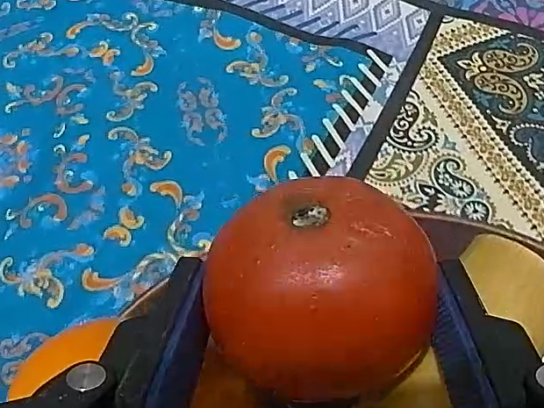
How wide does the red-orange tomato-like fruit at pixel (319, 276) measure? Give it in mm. 46
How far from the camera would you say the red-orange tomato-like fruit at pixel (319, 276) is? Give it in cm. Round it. 10
